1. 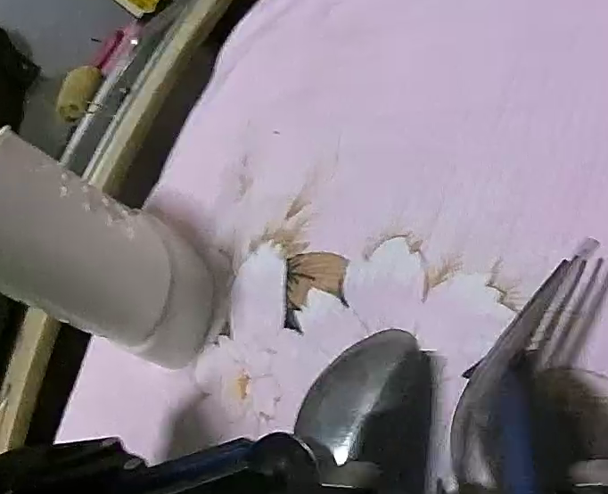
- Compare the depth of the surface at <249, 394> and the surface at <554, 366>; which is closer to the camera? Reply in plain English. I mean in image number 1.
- The surface at <554, 366> is closer to the camera.
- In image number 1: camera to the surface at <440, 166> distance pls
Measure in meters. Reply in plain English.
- 0.182 m.
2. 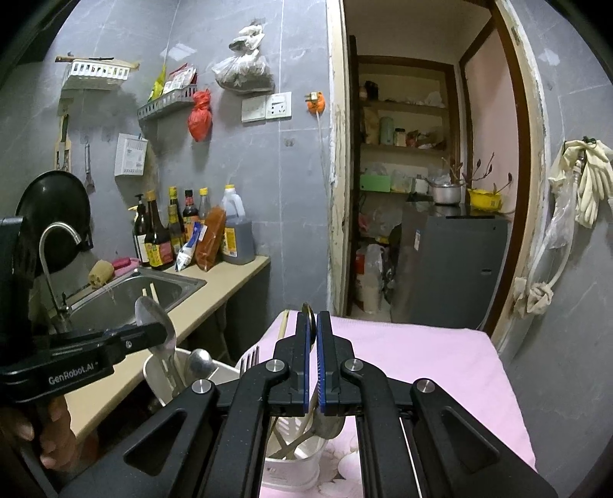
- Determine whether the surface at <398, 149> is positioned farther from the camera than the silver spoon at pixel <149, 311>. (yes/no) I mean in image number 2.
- Yes
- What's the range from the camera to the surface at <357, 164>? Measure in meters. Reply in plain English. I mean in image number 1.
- I'd estimate 0.216 m.
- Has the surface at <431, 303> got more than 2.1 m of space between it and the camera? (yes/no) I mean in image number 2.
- No
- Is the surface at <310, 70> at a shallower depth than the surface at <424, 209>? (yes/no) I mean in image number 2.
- Yes
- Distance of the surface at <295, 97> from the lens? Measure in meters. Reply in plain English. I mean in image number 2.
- Around 0.600 m.
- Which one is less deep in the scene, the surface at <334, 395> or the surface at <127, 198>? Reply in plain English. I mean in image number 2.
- The surface at <334, 395> is closer.
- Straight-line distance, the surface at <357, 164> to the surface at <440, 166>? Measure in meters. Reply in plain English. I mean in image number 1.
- Somewhere around 0.043 m.
